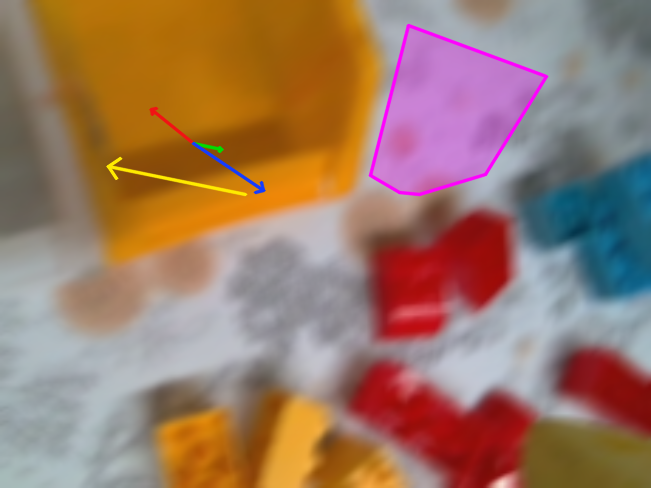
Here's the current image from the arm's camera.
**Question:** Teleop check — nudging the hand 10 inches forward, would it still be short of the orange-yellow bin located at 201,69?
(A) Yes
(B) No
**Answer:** B

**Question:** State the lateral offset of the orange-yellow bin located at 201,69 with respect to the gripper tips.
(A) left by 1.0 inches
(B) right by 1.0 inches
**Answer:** A

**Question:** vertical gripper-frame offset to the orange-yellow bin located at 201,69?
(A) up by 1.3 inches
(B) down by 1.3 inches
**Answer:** A

